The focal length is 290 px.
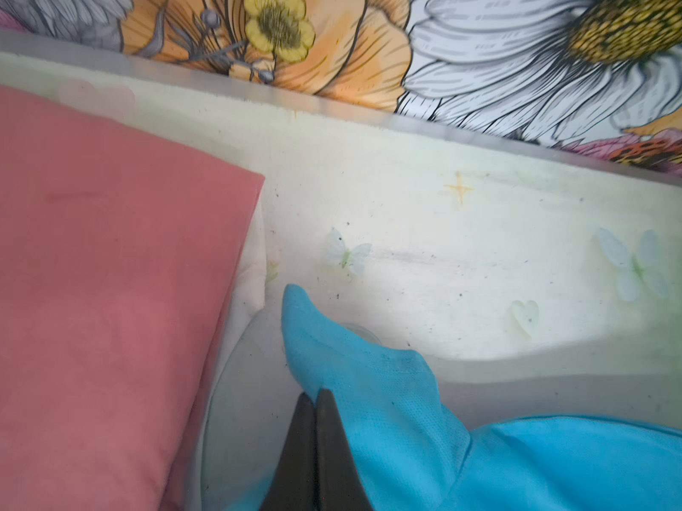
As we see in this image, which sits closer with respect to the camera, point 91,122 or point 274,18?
point 91,122

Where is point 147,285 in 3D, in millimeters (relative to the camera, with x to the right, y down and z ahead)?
(-111, 16, 156)

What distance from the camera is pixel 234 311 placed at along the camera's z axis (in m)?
0.20

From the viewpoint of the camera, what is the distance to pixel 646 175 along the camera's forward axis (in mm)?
442

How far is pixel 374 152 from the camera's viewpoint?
0.28 metres

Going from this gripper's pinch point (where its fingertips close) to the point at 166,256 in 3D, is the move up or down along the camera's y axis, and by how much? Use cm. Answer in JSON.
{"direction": "up", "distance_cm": 4.7}

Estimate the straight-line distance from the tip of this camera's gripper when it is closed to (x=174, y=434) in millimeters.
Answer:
108

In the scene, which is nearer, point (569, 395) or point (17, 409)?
point (17, 409)

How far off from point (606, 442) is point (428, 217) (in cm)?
21.5

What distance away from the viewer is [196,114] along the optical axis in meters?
0.23

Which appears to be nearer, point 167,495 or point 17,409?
point 17,409

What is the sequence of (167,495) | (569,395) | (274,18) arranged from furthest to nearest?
(569,395) → (274,18) → (167,495)

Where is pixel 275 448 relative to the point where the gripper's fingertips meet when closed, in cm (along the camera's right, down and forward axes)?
(-4.0, 8.2, 11.0)

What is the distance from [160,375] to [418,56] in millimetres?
302

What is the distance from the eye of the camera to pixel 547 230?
34.0cm

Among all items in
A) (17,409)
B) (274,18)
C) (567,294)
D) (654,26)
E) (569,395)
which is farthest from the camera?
(567,294)

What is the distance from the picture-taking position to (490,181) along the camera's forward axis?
0.33 meters

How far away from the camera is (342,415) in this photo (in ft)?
0.43

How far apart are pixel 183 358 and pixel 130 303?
4.1cm

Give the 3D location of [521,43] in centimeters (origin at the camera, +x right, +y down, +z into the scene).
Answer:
(15.2, -16.9, 25.2)

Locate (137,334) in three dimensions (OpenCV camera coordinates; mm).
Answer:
(-111, 41, 150)

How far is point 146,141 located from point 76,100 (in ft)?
0.31

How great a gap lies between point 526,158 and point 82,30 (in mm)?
458

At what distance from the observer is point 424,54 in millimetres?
257

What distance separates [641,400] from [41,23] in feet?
2.15

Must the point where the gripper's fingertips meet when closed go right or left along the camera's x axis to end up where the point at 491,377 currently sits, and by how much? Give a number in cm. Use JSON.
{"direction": "right", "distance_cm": 14.4}

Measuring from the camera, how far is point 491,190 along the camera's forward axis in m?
0.33
